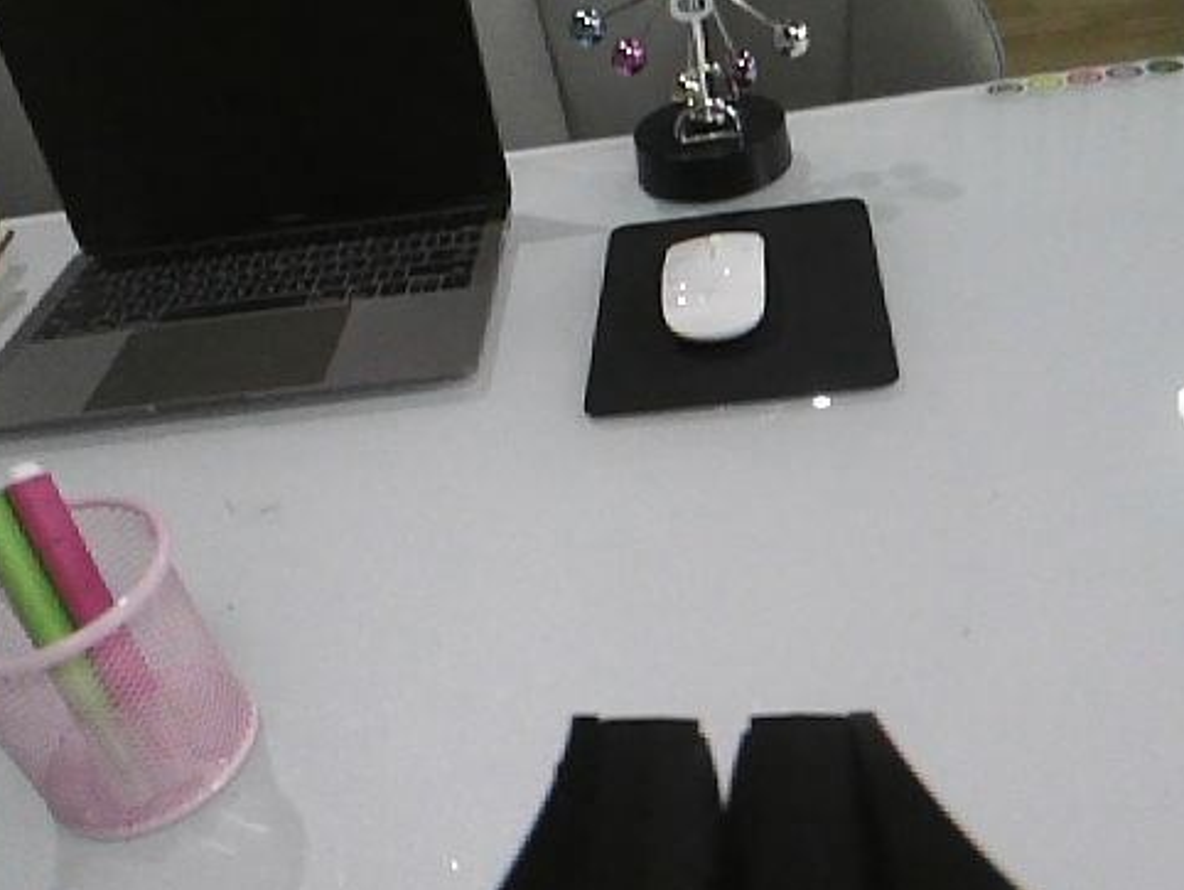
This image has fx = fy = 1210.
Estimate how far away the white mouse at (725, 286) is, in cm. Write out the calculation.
Physical size ≈ 5.8 cm
Endpoints: (662, 286), (765, 286)
Apparent size = 765 - 662 = 103 px
Distance = focal length × physical size / apparent size = 1210 × 5.8 / 103 = 68.1 cm
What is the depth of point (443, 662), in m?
0.504
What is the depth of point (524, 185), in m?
0.845
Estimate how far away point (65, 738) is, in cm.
41.9
